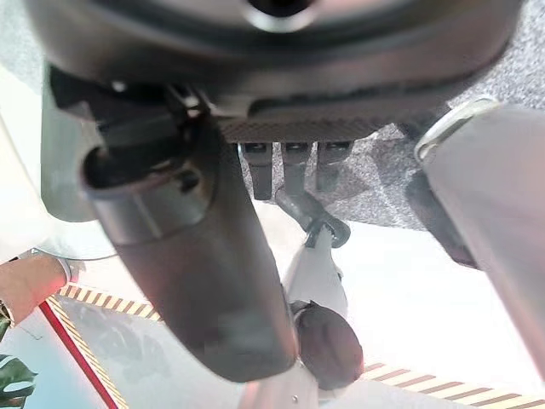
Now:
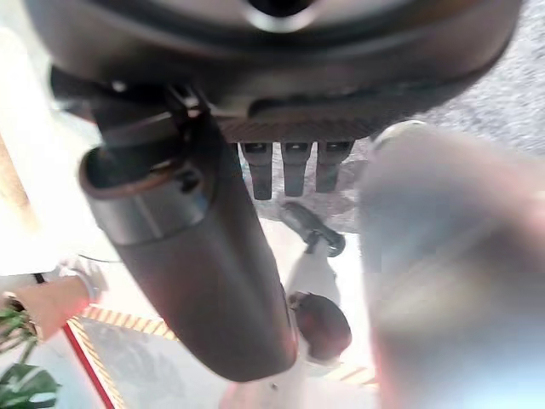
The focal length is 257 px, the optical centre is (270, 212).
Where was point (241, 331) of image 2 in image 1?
moved
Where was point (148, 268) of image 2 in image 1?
on the gripper
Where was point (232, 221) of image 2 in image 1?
on the gripper
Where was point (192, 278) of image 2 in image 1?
on the gripper
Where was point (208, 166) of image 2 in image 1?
on the gripper
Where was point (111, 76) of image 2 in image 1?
on the gripper
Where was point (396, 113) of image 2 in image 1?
on the gripper
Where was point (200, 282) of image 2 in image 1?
on the gripper
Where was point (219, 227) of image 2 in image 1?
on the gripper
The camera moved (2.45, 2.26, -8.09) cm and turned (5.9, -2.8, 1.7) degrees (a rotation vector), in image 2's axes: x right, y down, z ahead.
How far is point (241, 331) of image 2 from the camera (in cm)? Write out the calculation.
Same point in image 1: it moved, so can't triangulate
Estimated depth ≈ 8.3 cm
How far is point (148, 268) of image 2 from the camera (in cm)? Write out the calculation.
Same point in image 1: it moves with the camera, so can't triangulate
Estimated depth ≈ 6.5 cm
